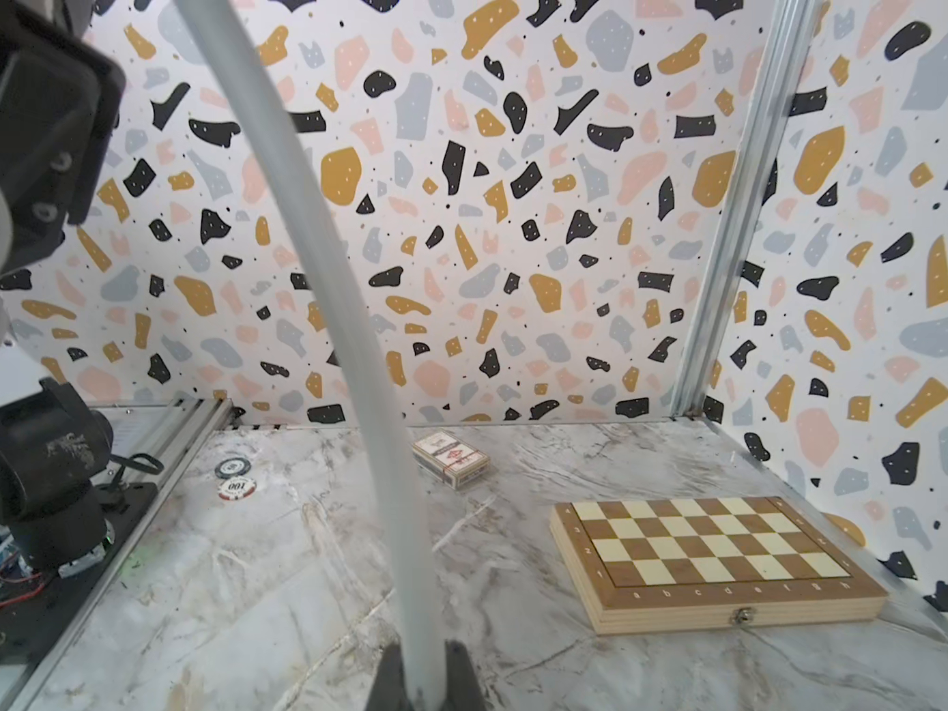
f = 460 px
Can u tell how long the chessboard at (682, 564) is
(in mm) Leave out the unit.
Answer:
246
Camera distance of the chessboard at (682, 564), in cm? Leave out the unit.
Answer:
39
